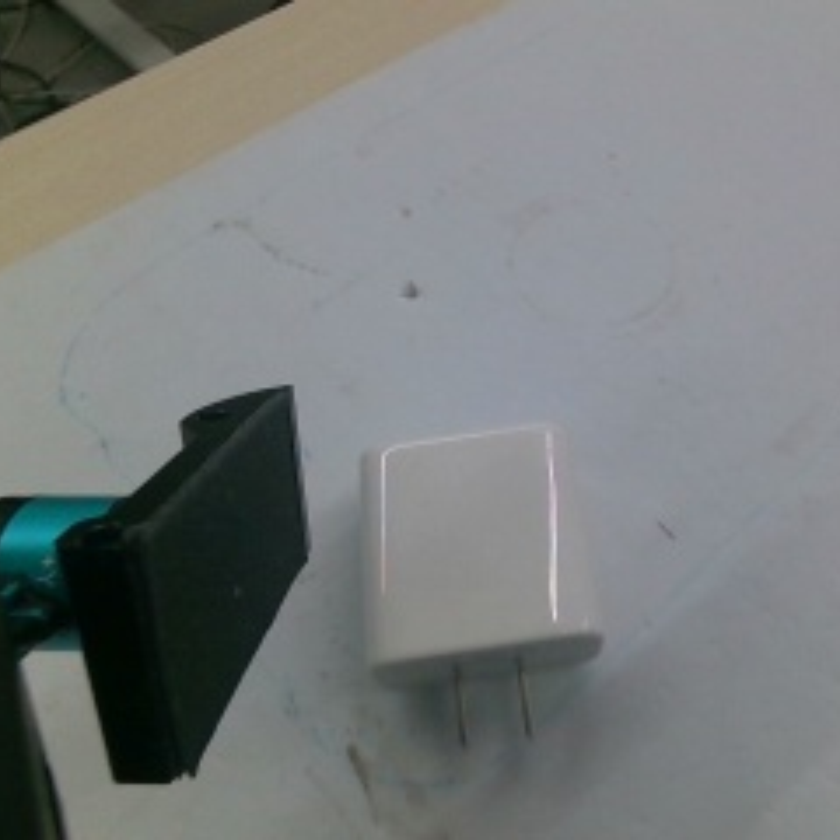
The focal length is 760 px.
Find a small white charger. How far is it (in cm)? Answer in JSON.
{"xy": [481, 544], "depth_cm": 15.2}
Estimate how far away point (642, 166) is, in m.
0.25
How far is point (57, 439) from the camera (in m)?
0.20
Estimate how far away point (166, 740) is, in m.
0.07
